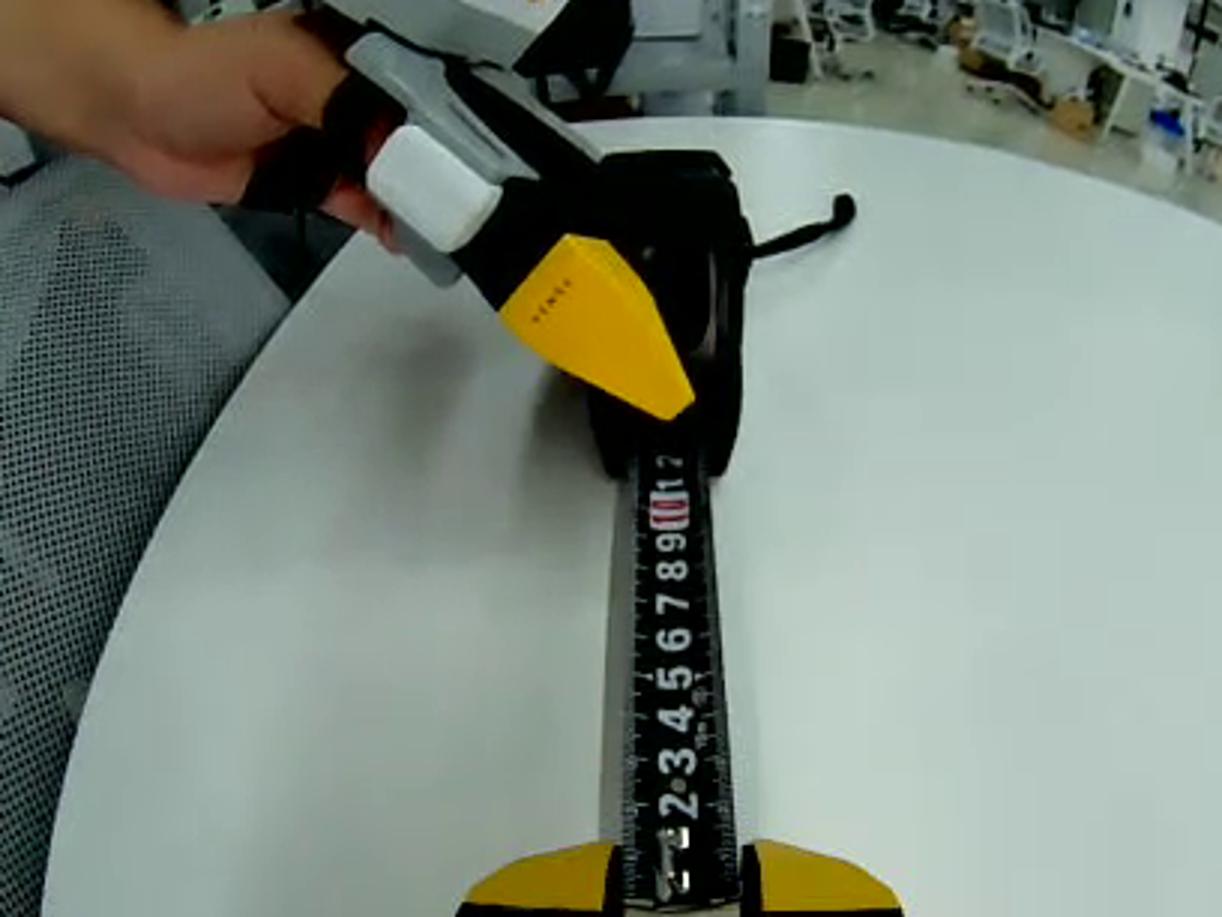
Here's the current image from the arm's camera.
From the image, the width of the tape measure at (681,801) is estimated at 2 cm.
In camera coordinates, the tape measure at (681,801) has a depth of 12 cm.
